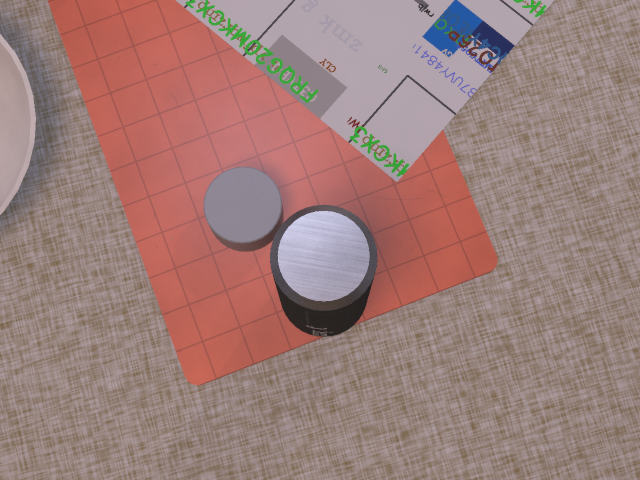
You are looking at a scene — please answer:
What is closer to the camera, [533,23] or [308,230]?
[308,230]

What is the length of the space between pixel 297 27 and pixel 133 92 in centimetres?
11.2

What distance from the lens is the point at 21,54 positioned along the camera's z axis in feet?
2.324

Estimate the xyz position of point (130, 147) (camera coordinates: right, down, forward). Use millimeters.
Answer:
(-118, -58, 694)

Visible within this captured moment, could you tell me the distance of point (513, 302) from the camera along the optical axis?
26.67 inches

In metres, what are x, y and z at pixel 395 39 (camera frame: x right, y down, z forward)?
(0.048, -0.127, 0.706)

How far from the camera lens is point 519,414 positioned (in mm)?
665

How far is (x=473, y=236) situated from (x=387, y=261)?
0.055m

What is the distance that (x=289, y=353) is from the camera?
2.205 feet

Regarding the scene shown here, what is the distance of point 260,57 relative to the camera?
0.704 m

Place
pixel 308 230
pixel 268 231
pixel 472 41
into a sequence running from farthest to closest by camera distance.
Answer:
pixel 472 41 → pixel 268 231 → pixel 308 230

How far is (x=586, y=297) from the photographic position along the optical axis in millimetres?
678

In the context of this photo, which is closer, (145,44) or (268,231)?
(268,231)

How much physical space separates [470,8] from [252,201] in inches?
7.56

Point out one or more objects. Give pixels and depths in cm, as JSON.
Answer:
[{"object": "can", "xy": [323, 269], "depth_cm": 54.3}]

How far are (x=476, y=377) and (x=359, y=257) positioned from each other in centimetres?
16.3

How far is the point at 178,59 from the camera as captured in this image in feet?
2.311

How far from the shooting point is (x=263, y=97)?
0.699m
